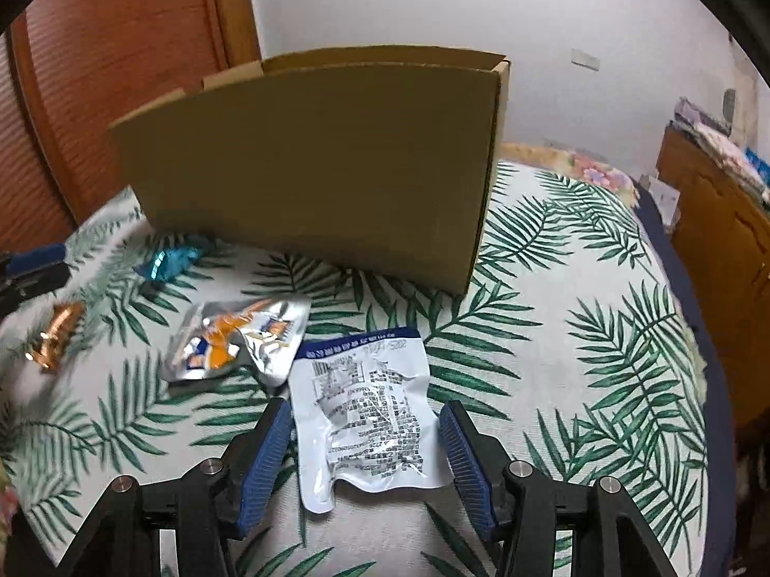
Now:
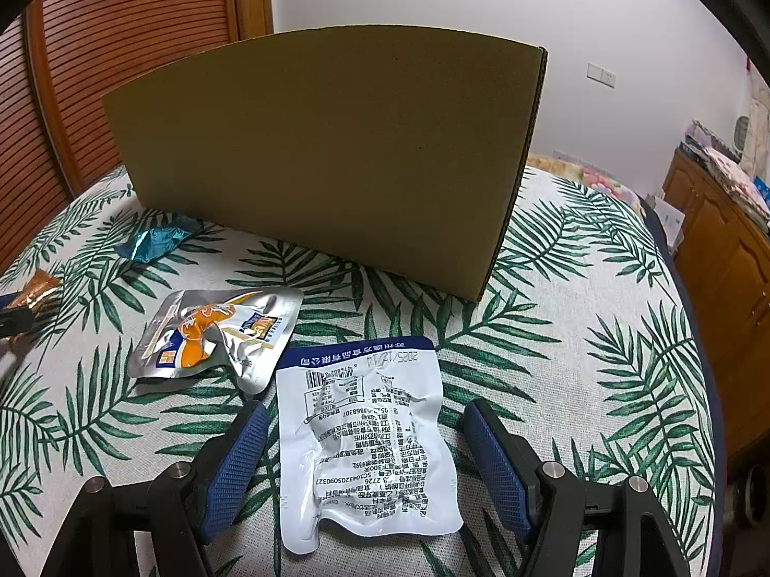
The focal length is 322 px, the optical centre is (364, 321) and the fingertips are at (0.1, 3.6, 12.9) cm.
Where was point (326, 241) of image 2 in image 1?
[326, 250]
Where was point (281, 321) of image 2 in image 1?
[294, 323]
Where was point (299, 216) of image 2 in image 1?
[301, 231]
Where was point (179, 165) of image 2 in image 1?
[188, 191]
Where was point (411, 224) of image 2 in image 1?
[398, 233]
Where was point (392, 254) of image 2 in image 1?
[384, 259]
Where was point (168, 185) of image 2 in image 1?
[178, 208]
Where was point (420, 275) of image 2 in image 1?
[411, 275]
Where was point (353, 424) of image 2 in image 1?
[356, 400]
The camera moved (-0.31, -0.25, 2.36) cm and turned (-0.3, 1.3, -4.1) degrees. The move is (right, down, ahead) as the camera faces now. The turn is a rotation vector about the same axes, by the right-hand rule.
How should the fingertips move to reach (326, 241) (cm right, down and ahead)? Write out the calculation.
Same point in image 1: (326, 250)
Lens distortion: small
Without the rotation = (326, 250) rotated by (0.3, -1.3, 4.1) degrees = (324, 245)
Disparity in y = 245 - 241 = 4 px, too small to triangulate
Depth ≈ 17.4 cm
Right of the camera = (x - centre x) · depth / focal length = (326 - 364) · 17.4 / 322 = -2.1 cm
Down from the camera = (y - centre y) · depth / focal length = (241 - 321) · 17.4 / 322 = -4.3 cm
From the fingertips = (right, down, depth) - fingertips = (-2.1, -4.3, 17.4) - (0.1, 3.6, 12.9) = (-2.2, -7.9, 4.5) cm
Is that point where the fingertips would close? no
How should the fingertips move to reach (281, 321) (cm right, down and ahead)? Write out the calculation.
Same point in image 1: (294, 323)
Lens distortion: small
Without the rotation = (294, 323) rotated by (0.3, -1.3, 4.1) degrees = (286, 316)
Disparity in x = 286 - 281 = 5 px, too small to triangulate
Depth ≈ 14.5 cm
Right of the camera = (x - centre x) · depth / focal length = (281 - 364) · 14.5 / 322 = -3.7 cm
Down from the camera = (y - centre y) · depth / focal length = (321 - 321) · 14.5 / 322 = 0.0 cm
From the fingertips = (right, down, depth) - fingertips = (-3.7, 0.0, 14.5) - (0.1, 3.6, 12.9) = (-3.8, -3.6, 1.6) cm
Is that point where the fingertips would close? no
